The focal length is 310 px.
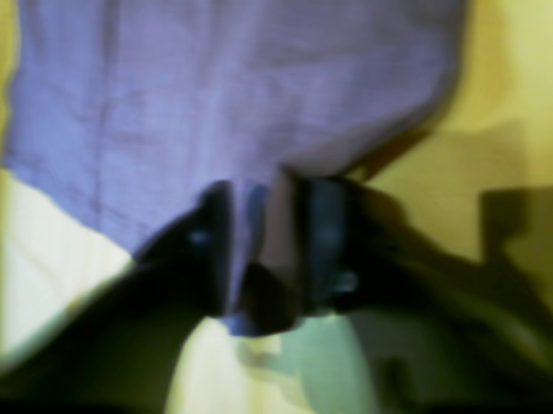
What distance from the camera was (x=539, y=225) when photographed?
0.07 meters

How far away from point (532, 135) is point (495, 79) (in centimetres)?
1.5

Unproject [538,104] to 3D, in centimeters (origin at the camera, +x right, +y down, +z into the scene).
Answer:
(5.7, -2.2, 6.7)

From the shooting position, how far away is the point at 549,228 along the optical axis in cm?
6.8

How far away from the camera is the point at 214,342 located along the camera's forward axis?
0.423 ft

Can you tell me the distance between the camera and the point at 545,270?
6.9 centimetres

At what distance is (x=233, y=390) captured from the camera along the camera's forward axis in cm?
12.8

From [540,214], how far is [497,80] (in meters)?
0.03

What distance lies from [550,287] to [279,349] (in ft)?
0.26

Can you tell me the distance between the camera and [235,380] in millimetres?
126

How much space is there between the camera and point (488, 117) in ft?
0.24

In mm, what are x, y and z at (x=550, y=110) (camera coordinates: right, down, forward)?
(58, -21, 66)

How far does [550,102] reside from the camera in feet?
0.21

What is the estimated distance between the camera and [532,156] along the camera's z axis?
2.70 inches

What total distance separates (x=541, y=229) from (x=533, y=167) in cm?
1.4

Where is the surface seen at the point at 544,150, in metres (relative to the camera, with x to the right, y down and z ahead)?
(0.058, -0.012, 0.067)
